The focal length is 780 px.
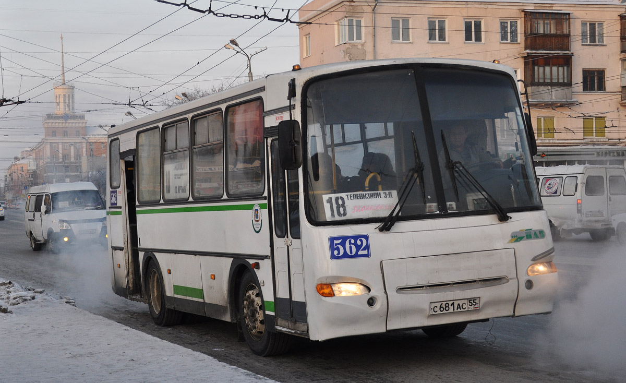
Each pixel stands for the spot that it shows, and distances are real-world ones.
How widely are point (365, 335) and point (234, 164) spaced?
101 inches

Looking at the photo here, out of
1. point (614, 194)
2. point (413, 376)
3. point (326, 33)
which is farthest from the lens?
point (326, 33)

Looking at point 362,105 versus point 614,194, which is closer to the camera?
point 362,105

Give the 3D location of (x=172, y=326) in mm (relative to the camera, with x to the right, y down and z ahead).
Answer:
(-1939, 1867, 10852)

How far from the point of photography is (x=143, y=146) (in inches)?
448

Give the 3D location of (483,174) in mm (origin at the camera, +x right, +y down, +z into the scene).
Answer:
(1552, -154, 7121)

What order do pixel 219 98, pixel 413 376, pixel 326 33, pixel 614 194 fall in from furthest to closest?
1. pixel 326 33
2. pixel 614 194
3. pixel 219 98
4. pixel 413 376

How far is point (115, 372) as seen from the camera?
22.8 ft

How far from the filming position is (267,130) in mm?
7715

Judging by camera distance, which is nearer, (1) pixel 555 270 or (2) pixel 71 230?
(1) pixel 555 270

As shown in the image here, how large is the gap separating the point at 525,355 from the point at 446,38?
4601 centimetres

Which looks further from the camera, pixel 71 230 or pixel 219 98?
pixel 71 230

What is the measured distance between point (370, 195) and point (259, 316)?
206 cm

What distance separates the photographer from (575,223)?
82.6 feet

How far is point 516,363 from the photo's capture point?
709 centimetres

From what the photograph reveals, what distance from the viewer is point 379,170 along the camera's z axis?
6.88 m

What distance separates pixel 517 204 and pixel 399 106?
1406 mm

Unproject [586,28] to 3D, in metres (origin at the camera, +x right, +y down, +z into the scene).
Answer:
(18.86, -11.26, 54.12)

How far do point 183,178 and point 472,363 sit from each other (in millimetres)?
4459

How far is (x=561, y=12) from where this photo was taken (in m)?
53.1

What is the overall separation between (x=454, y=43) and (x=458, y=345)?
45.6 metres

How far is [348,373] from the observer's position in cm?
708

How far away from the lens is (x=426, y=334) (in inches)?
352
